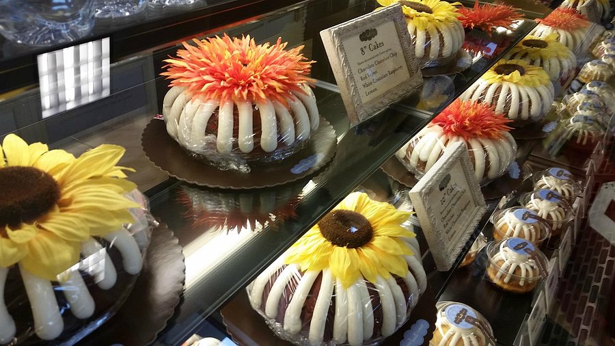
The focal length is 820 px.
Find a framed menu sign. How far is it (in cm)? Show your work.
Position in the image: (449, 204)
Endpoints: (442, 270), (456, 143)
Apparent size = sqrt((456 - 442)^2 + (270 - 143)^2) = 128 px
Actual size: about 18.7 cm
Distance from the camera = focal length * actual size / apparent size = 820 * 18.7 / 128 = 119.8 cm
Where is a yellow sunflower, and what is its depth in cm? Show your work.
Position in the image: (356, 241)
Endpoints: (288, 252), (413, 233)
Apparent size = sqrt((413 - 288)^2 + (252 - 233)^2) = 126 px
Actual size: about 15.4 cm
Distance from the camera = focal length * actual size / apparent size = 820 * 15.4 / 126 = 100.2 cm
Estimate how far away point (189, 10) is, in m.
1.03
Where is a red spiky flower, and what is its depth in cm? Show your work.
Position in the image: (239, 70)
Endpoints: (165, 67), (309, 72)
Apparent size = sqrt((309 - 165)^2 + (72 - 67)^2) = 144 px
Actual size: about 16.2 cm
Distance from the camera = focal length * actual size / apparent size = 820 * 16.2 / 144 = 92.2 cm
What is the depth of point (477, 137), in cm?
140.5
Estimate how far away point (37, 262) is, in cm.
67.4
